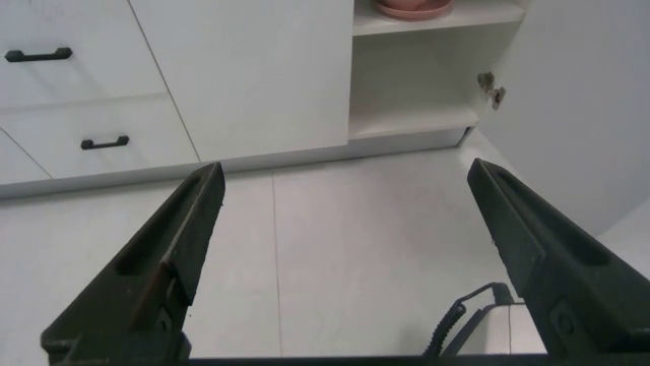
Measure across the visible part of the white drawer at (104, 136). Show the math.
Actual span ≈ 36.8 cm
Opposite edges: (22, 146), (183, 128)
Span in pixels = √((183 - 22)² + (146 - 128)²) = 162 px
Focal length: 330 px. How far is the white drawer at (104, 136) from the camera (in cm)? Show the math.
Depth = focal length × actual span / span in pixels = 330 × 36.8 / 162 = 75.0 cm
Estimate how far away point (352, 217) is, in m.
0.87
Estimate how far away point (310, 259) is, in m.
0.80
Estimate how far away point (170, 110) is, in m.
0.73
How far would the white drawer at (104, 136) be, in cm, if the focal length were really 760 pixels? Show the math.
Depth = focal length × actual span / span in pixels = 760 × 36.8 / 162 = 172.6 cm
